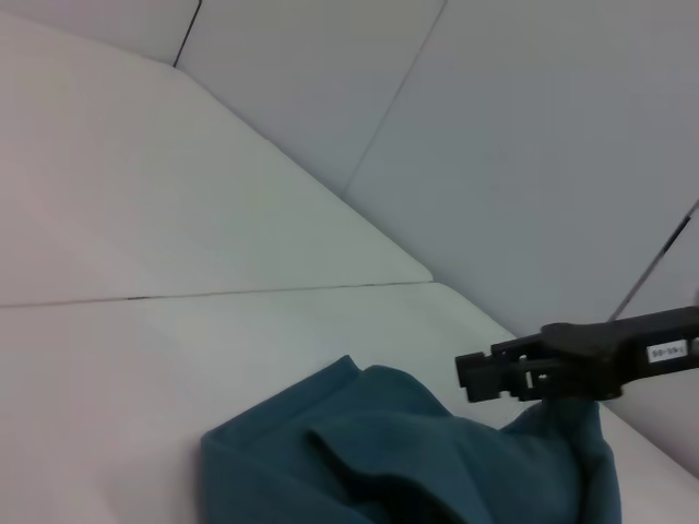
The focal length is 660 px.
Report the depth value at pixel (591, 369). Give it in centimetres. A rough figure will do.
43 centimeters
How much more depth does pixel (192, 143) have than pixel (86, 356), in centimetres? A rough figure will do.
43 centimeters
From the camera, how far is pixel (235, 503), in centimetres? A rough figure will do.
31 centimeters
Estimate how far pixel (192, 143) lies from pixel (623, 227) in the physical scene. Give it in centimetres. A rough figure will do.
50 centimeters
Estimate the true distance between pixel (235, 503) and pixel (86, 356). Give it in centimetres. A rough figure will do.
12 centimeters
Can you tell me which is farther away, pixel (198, 23) or pixel (363, 283)?
pixel (198, 23)
Please tell me the depth of pixel (623, 227) as seen from the camera. Give it in centimetres. A rough figure will do.
74 centimeters
